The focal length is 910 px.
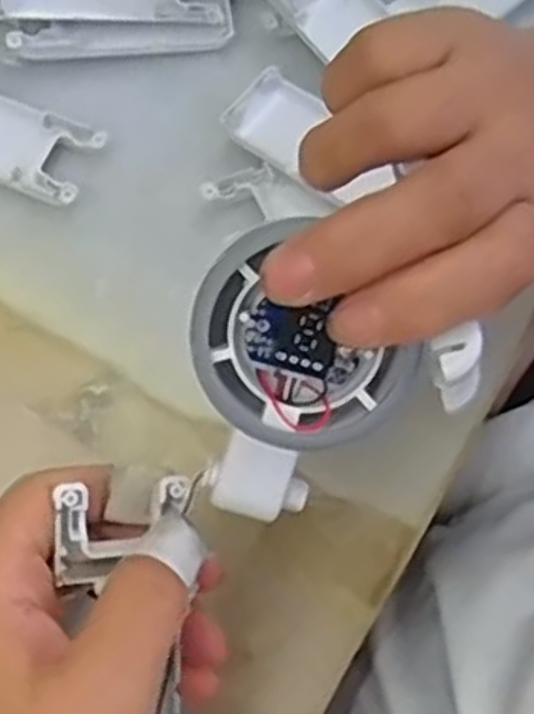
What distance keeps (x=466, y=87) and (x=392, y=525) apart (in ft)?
0.621

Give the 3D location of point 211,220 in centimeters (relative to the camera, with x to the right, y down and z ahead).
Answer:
(-2.4, -5.9, 39.0)

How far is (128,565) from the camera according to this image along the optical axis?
9.39 inches

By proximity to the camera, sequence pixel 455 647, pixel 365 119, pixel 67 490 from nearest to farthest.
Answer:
pixel 365 119
pixel 67 490
pixel 455 647

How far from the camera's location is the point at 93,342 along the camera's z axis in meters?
0.386

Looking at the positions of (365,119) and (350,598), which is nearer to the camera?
(365,119)

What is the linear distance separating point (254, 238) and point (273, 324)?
0.022m

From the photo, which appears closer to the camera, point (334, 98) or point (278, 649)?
point (334, 98)

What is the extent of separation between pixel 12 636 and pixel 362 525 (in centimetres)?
17.6

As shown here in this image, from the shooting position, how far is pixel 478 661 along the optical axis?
0.379 m

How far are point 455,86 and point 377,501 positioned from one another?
0.187 m

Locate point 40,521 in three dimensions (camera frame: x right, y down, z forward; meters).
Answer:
(-0.062, 0.045, 0.250)

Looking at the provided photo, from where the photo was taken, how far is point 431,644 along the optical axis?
39.9 cm

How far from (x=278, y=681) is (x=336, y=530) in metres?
0.060

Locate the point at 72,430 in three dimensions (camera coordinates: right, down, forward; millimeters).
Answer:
(-81, 31, 379)

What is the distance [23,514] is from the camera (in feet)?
0.817

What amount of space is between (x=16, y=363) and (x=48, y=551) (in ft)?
0.508

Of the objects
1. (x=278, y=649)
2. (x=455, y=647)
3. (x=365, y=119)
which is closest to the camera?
(x=365, y=119)

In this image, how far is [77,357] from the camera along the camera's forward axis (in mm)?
386

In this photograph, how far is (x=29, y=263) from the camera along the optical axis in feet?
1.299

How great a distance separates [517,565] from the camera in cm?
41.3

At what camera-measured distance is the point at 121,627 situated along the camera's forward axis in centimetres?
22.7

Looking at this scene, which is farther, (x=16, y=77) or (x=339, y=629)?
(x=16, y=77)
